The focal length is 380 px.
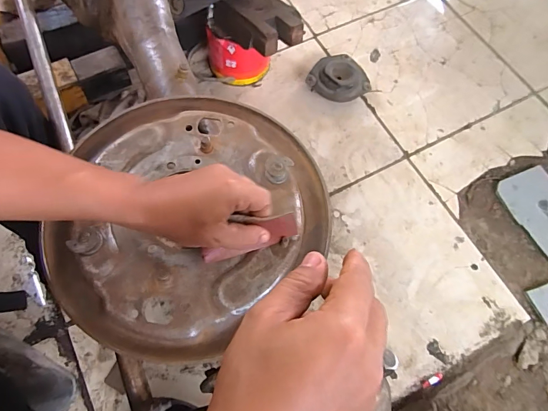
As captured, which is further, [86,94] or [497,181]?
[497,181]

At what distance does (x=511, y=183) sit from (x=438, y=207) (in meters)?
0.183

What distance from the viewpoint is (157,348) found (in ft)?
1.147

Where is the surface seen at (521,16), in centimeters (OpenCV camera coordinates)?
(66.2, -51.0, 108.7)

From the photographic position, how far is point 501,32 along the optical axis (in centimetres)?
106.8

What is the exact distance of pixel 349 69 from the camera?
896 mm

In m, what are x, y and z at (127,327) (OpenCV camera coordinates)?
(-0.140, 0.116, 0.346)

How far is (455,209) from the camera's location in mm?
855

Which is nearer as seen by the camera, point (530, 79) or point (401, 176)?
point (401, 176)

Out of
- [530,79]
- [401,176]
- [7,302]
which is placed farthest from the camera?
[530,79]

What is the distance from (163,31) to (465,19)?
0.922m

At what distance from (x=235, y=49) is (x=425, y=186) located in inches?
20.34

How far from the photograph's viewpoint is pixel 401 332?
2.428 feet

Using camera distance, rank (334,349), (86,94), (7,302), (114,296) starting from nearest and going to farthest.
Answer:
(334,349), (114,296), (7,302), (86,94)

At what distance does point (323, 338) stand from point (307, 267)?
6.0 centimetres

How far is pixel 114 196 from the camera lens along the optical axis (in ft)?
1.005

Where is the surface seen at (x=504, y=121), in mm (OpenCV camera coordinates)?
(543, -200, 951)

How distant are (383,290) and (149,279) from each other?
54.0cm

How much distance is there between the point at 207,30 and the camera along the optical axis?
793mm

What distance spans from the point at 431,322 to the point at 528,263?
250 mm

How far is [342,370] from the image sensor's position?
181 millimetres

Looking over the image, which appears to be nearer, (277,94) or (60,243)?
(60,243)

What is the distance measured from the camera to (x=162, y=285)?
0.362 m
